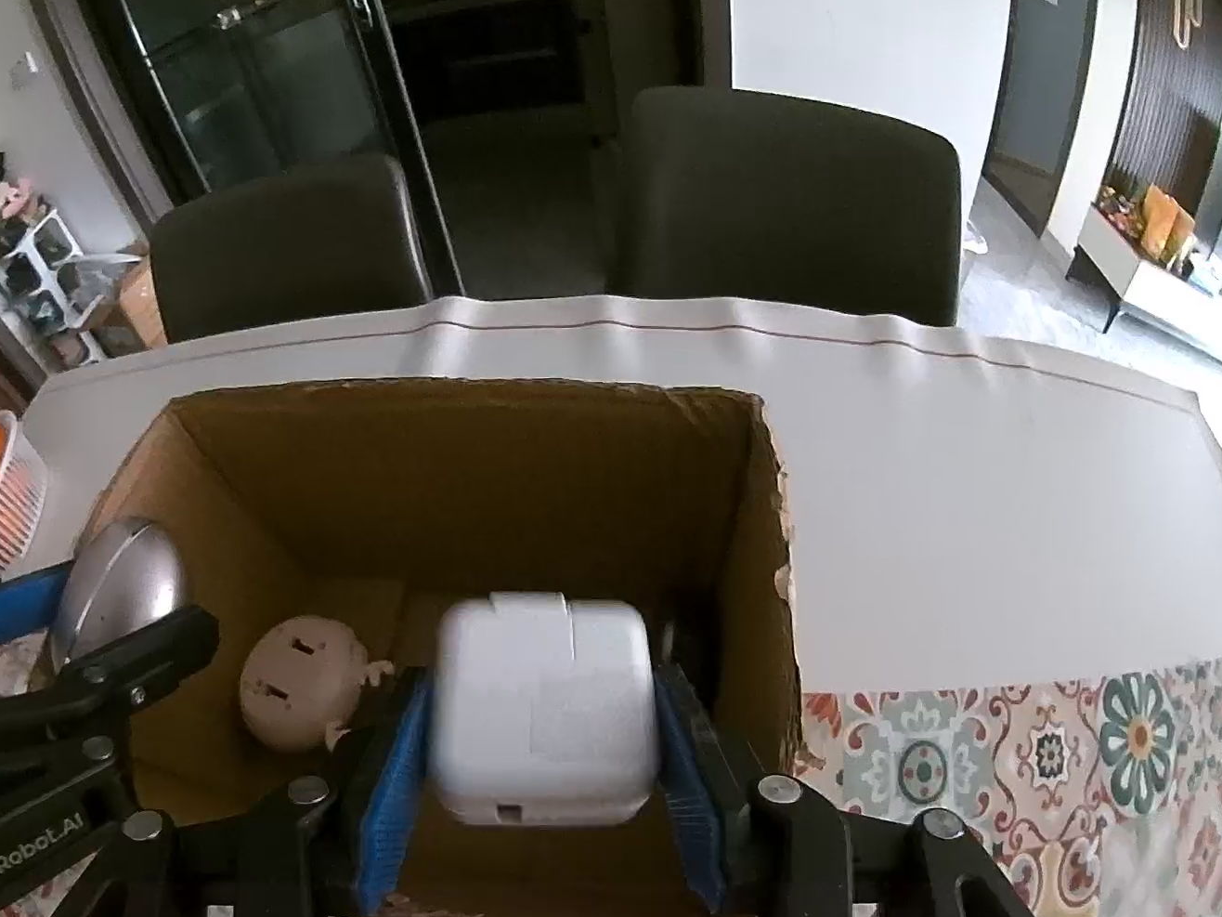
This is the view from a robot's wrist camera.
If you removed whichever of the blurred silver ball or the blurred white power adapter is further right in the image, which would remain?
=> the blurred silver ball
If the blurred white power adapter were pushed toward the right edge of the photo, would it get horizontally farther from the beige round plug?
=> yes
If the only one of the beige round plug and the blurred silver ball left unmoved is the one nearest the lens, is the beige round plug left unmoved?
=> no
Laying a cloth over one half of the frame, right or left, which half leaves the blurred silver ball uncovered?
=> right
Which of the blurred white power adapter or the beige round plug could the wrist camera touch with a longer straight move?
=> the beige round plug
